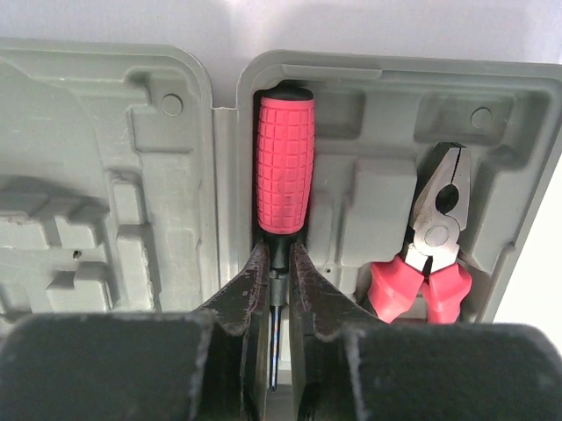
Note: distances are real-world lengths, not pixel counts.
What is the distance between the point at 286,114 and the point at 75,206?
10.0cm

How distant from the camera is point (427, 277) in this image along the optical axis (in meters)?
0.158

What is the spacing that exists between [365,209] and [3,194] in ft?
0.501

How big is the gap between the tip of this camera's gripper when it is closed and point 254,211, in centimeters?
2.0

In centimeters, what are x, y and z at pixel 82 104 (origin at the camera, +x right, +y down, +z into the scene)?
(-7.8, -4.1, 13.1)

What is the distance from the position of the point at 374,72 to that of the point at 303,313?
8.4 cm

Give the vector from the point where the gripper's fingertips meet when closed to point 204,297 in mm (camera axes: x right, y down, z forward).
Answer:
(-35, 24, 8)

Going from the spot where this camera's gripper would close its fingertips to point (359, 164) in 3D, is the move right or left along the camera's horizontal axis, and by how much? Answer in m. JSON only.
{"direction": "right", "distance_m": 0.032}

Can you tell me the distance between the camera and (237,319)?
0.071 m

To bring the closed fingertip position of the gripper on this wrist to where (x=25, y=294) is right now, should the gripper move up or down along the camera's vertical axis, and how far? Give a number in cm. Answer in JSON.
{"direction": "down", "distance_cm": 2.4}

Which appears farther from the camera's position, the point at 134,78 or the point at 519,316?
the point at 519,316

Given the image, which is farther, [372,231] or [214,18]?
[372,231]

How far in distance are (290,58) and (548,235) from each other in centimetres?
15.7

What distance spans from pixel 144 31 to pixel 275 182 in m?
0.074

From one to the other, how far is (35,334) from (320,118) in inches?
4.63

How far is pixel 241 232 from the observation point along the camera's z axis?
139 mm

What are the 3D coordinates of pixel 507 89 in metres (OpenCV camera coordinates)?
(0.081, -0.044, 0.124)

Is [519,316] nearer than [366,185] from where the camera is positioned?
No

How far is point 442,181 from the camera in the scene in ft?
0.446

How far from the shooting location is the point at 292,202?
131 mm

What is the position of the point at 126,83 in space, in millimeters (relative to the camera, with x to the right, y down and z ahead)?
(-55, -44, 119)

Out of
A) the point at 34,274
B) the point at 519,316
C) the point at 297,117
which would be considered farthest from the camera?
the point at 519,316

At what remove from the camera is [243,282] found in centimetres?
9.7

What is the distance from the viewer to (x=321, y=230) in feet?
0.477

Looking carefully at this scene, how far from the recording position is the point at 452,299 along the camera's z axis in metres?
0.155

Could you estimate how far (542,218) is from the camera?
166 mm

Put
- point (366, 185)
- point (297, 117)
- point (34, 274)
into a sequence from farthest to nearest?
1. point (34, 274)
2. point (366, 185)
3. point (297, 117)
